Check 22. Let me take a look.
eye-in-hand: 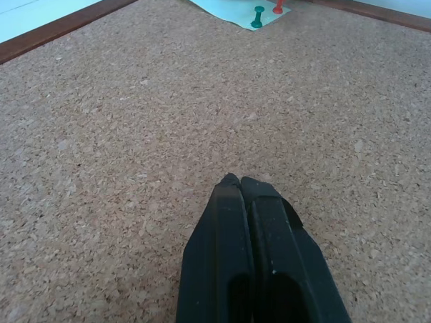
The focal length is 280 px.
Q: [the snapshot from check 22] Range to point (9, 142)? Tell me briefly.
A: About 12.0 cm.
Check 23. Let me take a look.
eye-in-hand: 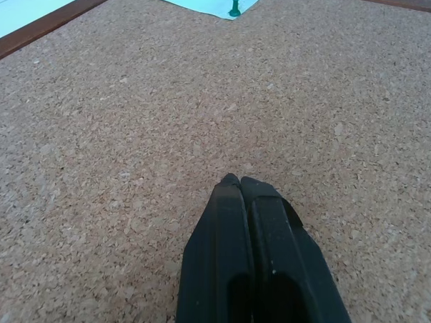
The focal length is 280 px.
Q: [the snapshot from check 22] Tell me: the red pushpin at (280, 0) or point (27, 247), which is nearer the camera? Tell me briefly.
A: It looks like point (27, 247) is nearer.
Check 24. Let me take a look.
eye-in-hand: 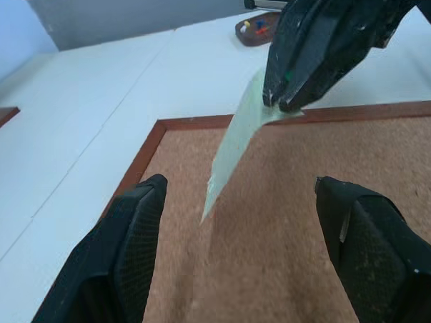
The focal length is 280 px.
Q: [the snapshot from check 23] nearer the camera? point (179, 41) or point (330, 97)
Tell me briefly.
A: Should be point (330, 97).
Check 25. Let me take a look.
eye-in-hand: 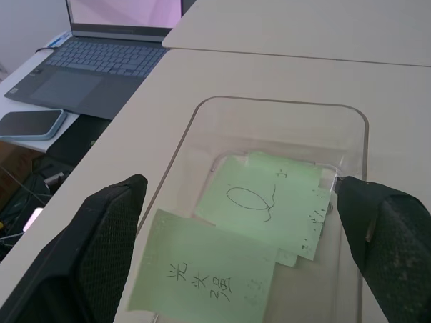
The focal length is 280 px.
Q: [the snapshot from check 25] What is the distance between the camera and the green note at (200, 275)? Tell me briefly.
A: 15.5 cm.
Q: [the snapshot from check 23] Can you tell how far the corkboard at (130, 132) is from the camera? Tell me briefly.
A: Around 12.6 cm.
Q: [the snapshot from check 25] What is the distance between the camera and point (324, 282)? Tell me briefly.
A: About 14.9 cm from the camera.
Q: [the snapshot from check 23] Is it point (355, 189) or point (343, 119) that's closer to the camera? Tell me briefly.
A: It looks like point (355, 189) is nearer.
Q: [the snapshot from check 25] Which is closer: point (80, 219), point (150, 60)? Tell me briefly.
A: Point (80, 219), by the look of it.
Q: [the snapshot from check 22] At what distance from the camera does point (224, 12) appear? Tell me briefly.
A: 20.9 cm from the camera.
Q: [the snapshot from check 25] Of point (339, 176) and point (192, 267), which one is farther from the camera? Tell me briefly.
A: Point (339, 176), I'd say.
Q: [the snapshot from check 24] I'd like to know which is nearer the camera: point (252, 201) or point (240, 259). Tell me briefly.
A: Going with point (240, 259).
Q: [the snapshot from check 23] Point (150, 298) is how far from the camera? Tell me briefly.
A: Roughly 8.4 cm from the viewpoint.
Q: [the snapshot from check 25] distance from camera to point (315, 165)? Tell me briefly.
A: 19.6 cm or so.
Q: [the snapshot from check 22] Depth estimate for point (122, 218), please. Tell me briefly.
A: The camera is 9.9 cm from point (122, 218).
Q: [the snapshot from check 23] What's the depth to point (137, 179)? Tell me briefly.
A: About 11.0 cm from the camera.
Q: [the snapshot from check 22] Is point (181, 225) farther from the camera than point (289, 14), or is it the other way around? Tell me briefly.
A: Point (289, 14) is deeper.
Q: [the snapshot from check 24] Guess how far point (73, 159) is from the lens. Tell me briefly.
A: Depth: 30.2 cm.
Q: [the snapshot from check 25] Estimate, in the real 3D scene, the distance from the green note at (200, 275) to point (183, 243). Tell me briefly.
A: I get 2.3 cm.
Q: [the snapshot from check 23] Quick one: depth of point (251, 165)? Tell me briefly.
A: About 11.4 cm.
